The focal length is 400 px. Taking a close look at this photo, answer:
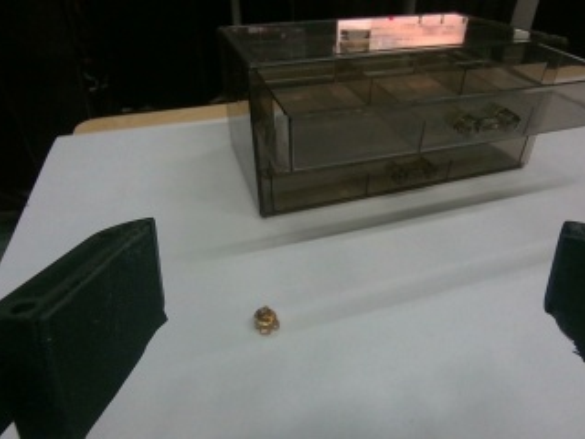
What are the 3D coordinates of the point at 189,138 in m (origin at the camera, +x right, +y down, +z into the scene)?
(-0.102, -0.081, 0.400)

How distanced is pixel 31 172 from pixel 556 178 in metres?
1.518

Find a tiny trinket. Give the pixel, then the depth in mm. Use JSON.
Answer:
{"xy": [265, 321], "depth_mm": 208}

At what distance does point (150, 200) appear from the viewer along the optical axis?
315mm

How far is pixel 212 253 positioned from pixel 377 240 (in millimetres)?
109

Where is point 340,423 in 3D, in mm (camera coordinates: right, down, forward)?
(21, 88, 169)

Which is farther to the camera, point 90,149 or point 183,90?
point 183,90

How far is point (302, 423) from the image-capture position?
17.0 cm

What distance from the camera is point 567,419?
6.45 inches

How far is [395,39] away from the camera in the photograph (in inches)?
12.93

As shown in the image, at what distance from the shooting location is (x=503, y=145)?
315mm

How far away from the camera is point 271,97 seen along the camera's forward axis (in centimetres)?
20.3

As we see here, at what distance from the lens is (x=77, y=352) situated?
0.064 meters

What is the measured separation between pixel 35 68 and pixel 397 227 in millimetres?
1309

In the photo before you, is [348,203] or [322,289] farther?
[348,203]

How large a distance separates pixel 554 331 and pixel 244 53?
23.8cm

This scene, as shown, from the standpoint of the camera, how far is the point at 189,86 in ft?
5.978

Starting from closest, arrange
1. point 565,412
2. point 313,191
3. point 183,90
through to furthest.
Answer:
1. point 565,412
2. point 313,191
3. point 183,90
